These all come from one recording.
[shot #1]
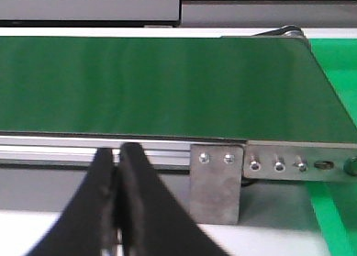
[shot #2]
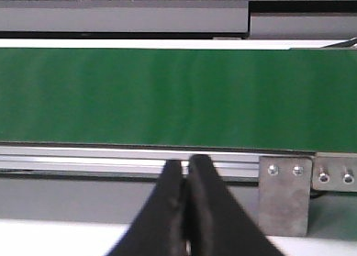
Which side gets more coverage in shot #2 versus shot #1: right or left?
Left.
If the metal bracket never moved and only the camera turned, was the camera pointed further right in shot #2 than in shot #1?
No.
